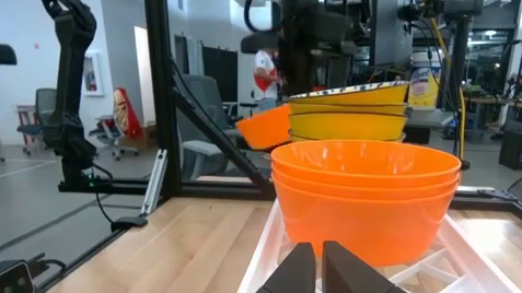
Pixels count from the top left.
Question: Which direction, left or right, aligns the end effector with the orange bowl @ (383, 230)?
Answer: right

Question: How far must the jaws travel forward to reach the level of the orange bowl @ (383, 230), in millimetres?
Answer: 76

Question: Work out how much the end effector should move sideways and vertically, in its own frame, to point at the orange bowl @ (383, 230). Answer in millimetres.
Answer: 42 to the right, 28 down

